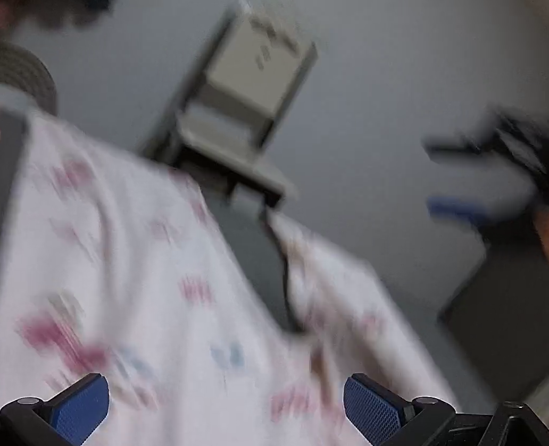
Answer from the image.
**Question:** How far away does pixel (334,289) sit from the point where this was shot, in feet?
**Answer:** Around 1.5 feet.

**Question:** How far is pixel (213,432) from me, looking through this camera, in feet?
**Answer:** Around 0.6 feet.

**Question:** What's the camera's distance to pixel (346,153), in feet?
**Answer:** Around 6.1 feet.

